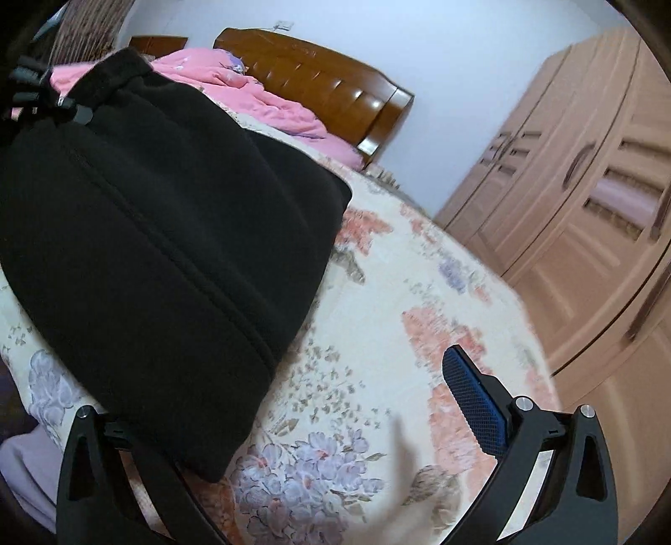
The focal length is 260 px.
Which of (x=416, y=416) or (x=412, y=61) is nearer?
(x=416, y=416)

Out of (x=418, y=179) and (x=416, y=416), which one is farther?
(x=418, y=179)

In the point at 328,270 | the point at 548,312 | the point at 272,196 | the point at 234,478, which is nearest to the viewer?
the point at 234,478

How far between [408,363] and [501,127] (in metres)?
1.860

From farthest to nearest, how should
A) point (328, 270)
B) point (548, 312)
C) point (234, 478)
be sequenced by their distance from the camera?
1. point (548, 312)
2. point (328, 270)
3. point (234, 478)

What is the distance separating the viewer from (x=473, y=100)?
1.255 meters

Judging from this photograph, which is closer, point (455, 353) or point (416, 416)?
point (455, 353)

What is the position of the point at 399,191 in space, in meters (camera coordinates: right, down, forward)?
(0.433, -0.604, 1.695)

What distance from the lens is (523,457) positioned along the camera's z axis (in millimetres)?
40

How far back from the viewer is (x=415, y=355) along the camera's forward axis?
198 millimetres

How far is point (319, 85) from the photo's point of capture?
1.394 m

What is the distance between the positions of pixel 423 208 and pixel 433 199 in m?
0.102

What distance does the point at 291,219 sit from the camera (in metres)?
0.153

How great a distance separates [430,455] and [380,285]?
0.516 feet

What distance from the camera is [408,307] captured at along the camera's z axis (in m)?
0.243

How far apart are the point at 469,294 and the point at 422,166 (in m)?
1.535

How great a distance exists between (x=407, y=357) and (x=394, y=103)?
66.93 inches

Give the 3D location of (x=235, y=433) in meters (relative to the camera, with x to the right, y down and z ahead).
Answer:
(-0.039, 0.059, 0.080)

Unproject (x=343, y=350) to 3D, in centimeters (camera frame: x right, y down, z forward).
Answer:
(0.4, 4.8, 16.8)

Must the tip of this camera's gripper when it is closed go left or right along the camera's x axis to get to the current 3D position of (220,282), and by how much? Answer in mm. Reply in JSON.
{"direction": "left", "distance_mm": 46}

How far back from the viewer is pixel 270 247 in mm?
135

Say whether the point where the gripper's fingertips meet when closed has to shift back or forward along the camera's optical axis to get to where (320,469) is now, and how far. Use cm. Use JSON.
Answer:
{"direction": "back", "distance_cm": 2.6}

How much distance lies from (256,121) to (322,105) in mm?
1230

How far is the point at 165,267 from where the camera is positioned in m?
0.078

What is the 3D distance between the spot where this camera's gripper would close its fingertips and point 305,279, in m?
0.046

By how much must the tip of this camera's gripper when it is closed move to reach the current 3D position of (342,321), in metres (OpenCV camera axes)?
(0.002, -0.005, 0.057)

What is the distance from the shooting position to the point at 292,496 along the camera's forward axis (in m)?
0.087
